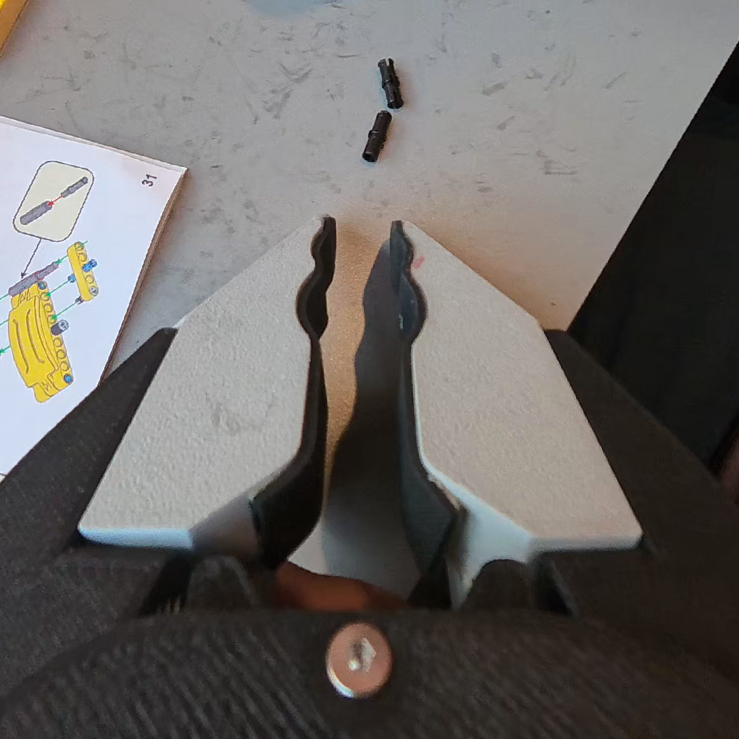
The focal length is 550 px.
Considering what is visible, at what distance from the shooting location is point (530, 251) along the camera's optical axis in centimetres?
15.9

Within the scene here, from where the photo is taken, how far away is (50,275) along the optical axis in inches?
5.50

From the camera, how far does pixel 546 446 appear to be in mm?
77

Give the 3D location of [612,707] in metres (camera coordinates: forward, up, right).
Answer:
(0.053, -0.028, 0.021)

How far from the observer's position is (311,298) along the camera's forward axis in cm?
10.4

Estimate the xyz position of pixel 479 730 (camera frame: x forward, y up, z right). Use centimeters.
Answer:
(5.2, -2.9, 0.9)

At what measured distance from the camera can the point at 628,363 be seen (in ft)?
0.896

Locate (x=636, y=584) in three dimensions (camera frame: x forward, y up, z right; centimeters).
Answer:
(6.5, -2.2, 2.9)

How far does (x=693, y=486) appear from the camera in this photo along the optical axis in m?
0.074

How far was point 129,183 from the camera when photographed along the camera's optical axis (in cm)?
14.3

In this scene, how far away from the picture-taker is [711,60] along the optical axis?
0.179m

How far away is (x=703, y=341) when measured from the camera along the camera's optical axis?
267 millimetres
